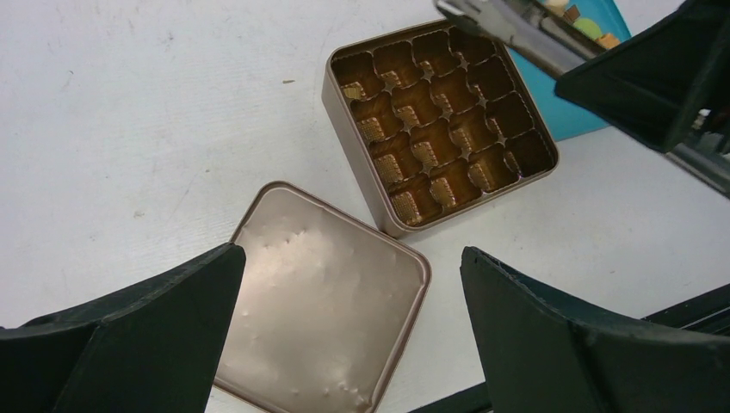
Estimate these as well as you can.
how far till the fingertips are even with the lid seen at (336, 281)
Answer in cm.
About 9.0 cm.
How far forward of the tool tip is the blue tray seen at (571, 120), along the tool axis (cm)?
About 28.2 cm.
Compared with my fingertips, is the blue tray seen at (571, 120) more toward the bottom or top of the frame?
Top.
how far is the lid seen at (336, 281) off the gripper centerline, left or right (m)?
Left by 0.021 m.
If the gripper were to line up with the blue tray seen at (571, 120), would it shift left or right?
Right.
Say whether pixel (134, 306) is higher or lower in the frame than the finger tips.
Lower.
